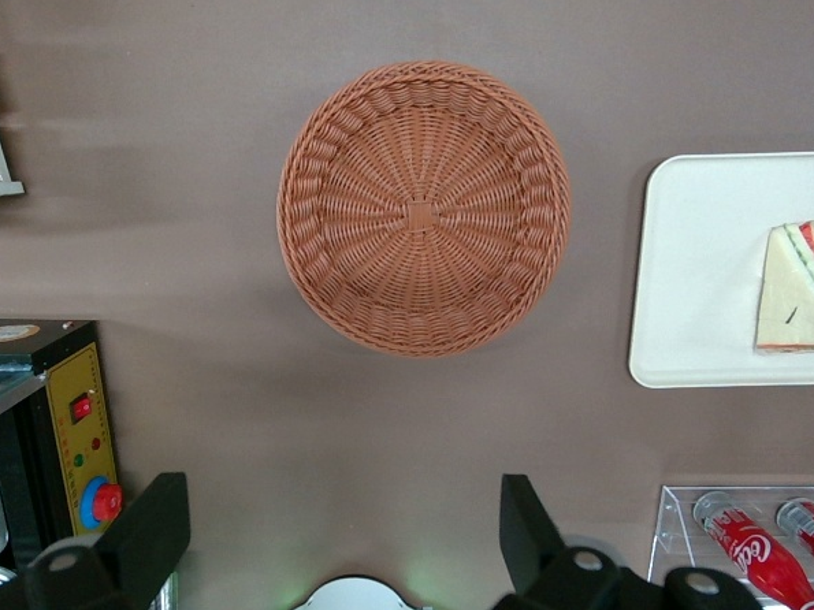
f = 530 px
How much space is there between your fingertips and the round reddish-brown basket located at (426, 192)? 0.445 meters
